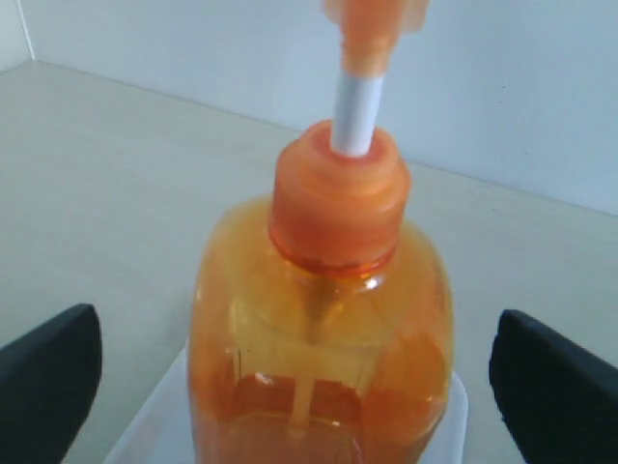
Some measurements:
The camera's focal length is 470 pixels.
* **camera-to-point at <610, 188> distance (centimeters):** 51
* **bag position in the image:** Bag not found
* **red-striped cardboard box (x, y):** No red-striped cardboard box in view
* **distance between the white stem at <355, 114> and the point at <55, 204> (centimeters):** 33
